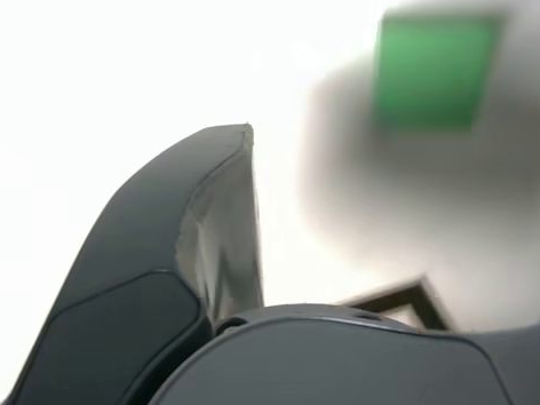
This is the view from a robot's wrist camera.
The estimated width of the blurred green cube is 49 millimetres.
